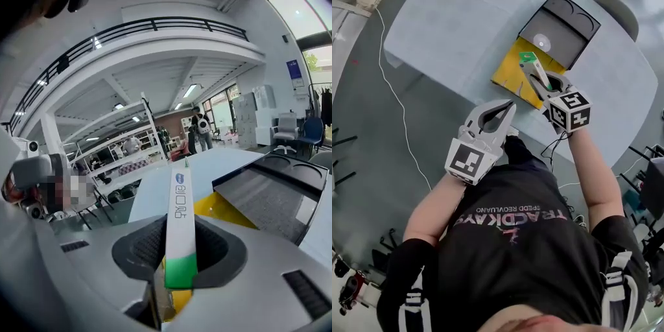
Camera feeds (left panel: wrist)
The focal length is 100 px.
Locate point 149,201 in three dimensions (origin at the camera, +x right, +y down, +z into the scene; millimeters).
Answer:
(-70, 145, 394)

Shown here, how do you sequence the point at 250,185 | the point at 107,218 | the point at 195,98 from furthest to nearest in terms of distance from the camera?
the point at 195,98 → the point at 107,218 → the point at 250,185

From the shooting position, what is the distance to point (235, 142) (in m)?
3.340

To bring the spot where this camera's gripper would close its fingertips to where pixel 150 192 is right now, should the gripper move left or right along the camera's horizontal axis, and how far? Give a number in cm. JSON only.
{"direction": "left", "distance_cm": 8.6}

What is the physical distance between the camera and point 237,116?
2.673 meters

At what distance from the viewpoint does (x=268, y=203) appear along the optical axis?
116 millimetres

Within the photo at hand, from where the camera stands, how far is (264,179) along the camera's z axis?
0.167m

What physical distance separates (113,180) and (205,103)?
5392 mm

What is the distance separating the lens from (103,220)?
5.017 ft

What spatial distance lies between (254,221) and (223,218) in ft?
0.325

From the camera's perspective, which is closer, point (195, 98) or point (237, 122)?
point (237, 122)

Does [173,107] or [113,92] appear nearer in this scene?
[113,92]

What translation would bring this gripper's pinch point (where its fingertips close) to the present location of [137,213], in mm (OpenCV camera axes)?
(-121, 121, 243)

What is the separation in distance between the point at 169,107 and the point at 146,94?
167.3 centimetres

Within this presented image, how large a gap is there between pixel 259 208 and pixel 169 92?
14.380 feet

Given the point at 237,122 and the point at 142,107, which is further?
the point at 237,122

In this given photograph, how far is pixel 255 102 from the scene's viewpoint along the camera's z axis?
5.984 ft

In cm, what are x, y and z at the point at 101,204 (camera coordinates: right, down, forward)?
(-104.6, 58.8, 138.7)

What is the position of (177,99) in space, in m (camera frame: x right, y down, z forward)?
(0.469, -3.050, 3.973)

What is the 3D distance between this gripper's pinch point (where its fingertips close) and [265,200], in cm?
18.0

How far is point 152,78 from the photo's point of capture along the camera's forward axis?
2.220 meters

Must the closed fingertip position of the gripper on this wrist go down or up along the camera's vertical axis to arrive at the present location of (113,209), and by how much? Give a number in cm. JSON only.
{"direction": "down", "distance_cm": 78.7}

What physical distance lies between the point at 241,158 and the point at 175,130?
4.685 meters

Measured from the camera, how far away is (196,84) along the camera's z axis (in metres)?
2.533

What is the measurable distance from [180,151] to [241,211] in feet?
8.777

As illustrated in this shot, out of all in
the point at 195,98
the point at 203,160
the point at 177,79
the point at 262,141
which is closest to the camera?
the point at 203,160

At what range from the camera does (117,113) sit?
1531mm
